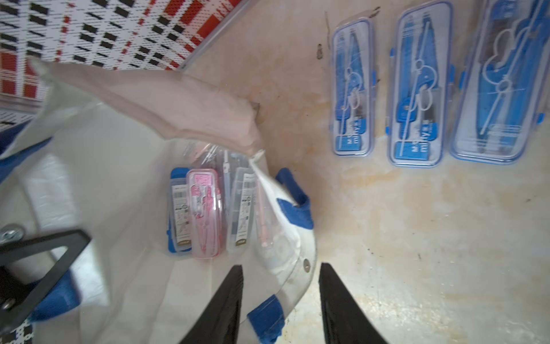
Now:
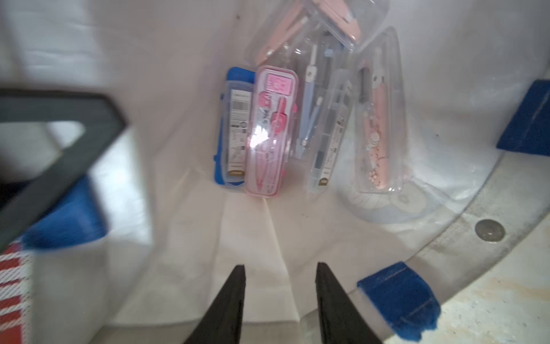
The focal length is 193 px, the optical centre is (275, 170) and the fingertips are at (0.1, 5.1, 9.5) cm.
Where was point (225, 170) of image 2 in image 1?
[175, 242]
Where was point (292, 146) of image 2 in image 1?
[222, 217]
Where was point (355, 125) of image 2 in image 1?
[257, 200]
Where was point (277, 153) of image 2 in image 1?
[212, 224]
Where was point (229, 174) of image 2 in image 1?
[179, 244]
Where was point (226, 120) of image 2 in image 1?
[171, 206]
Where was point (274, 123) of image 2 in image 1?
[205, 204]
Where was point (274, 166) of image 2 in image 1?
[212, 234]
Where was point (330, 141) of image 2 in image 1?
[239, 214]
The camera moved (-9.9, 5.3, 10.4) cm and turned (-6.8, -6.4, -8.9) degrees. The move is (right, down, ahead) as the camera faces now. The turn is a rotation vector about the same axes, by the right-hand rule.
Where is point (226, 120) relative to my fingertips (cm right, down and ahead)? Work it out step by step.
Match in image 1: (171, 206)
Lens distortion: small, but non-square pixels can throw off triangulation
Depth by eye: about 23.6 cm
Right of the camera: about -6.0 cm
Down from the camera: about -5.6 cm
Offset = (right, down, depth) - fingertips = (-6.0, -5.6, 23.6) - (0.1, 5.1, 9.5) = (-6.1, -10.7, 14.1) cm
Would closing now pinch that exact spot? no
